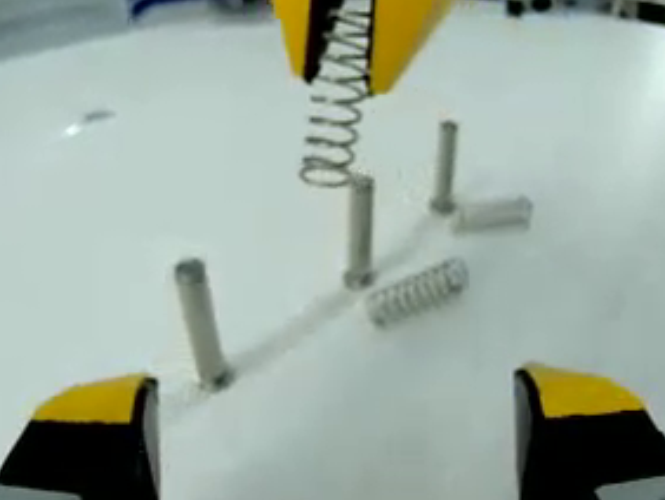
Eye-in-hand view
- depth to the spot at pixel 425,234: 0.293 metres
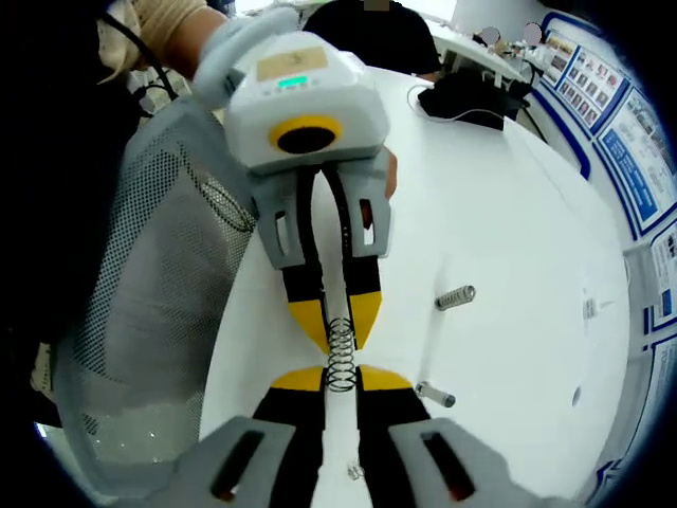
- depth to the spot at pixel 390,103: 0.345 metres
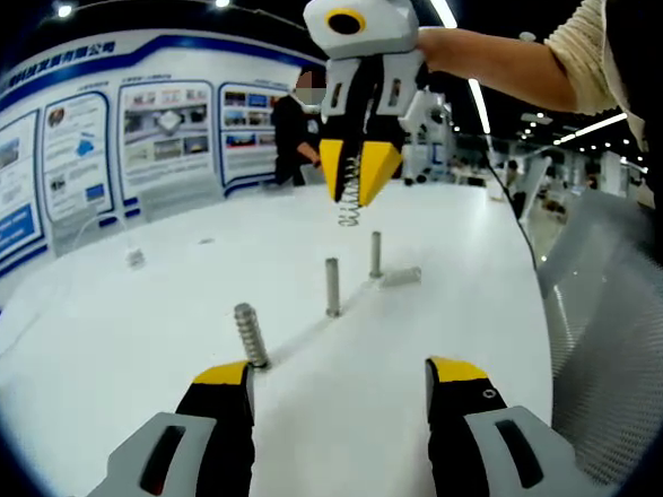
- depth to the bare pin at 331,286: 0.215 metres
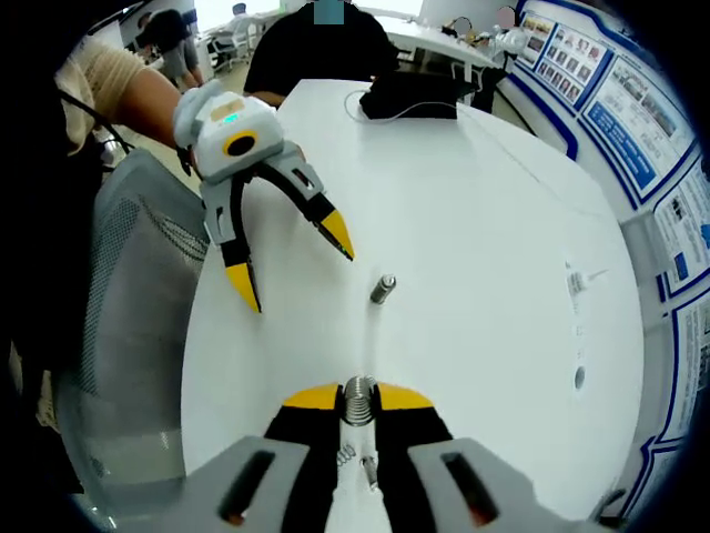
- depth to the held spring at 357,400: 0.102 metres
